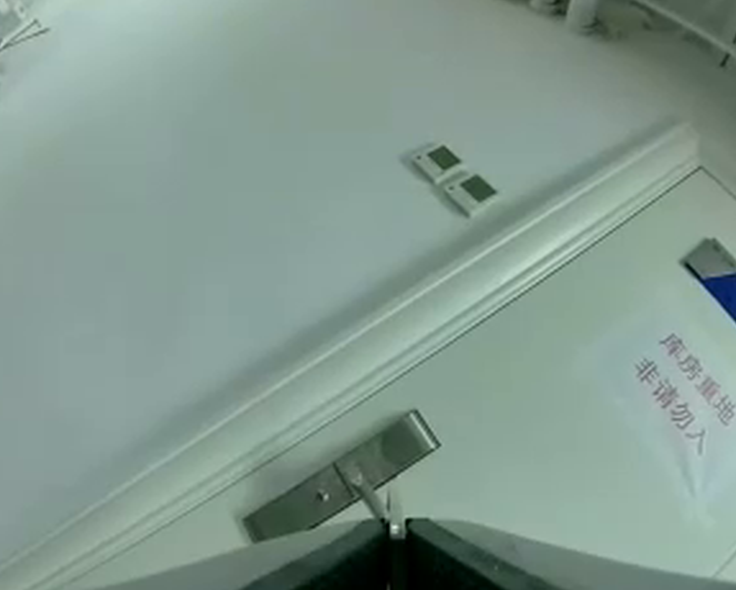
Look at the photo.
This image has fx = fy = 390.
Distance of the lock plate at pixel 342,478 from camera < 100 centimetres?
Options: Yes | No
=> Yes
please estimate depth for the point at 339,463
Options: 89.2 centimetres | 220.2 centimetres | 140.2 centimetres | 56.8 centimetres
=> 56.8 centimetres
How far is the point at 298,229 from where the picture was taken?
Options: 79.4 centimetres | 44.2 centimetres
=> 79.4 centimetres
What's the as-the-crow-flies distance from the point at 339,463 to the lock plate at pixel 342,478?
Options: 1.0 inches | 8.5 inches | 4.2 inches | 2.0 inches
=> 1.0 inches
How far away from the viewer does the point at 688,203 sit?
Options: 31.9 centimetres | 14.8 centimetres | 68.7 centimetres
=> 68.7 centimetres
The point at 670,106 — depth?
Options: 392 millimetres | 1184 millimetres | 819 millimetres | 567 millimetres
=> 819 millimetres
